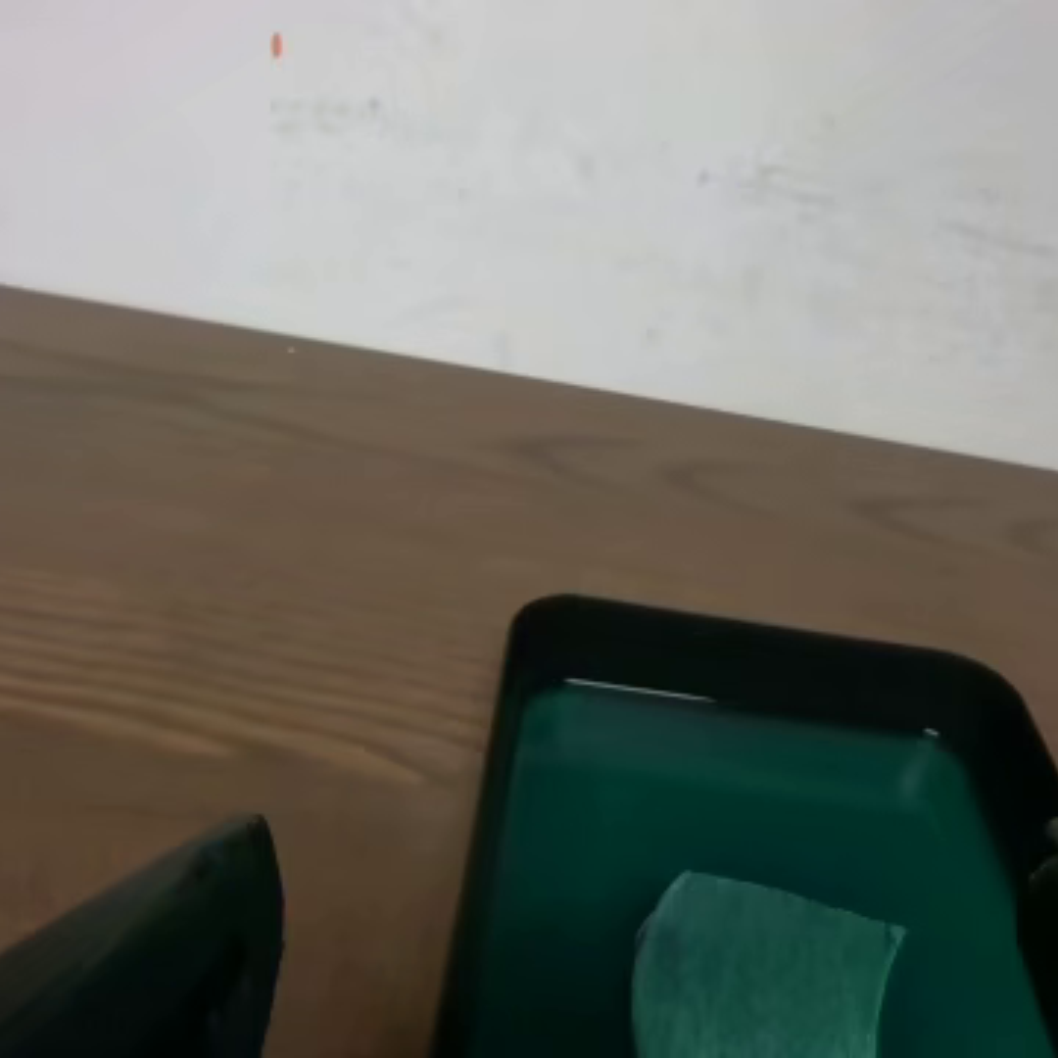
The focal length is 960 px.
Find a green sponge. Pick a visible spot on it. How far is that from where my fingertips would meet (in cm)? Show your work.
Where the fingertips would meet: at (644, 869), depth ≈ 9.5 cm
Green sponge: at (759, 965), depth ≈ 24.2 cm
Ahead = object depth − fingertip depth = 24.2 − 9.5 = 14.7 cm
Right of the fingertips ≈ 2.8 cm
Down from the fingertips ≈ 7.7 cm
Total distance = √(ahead² + right² + down²) = √(14.7² + 2.8² + 7.7²) = 16.8 cm
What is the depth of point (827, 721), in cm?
37.0
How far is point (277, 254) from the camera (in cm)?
56.4
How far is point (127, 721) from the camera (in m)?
0.31
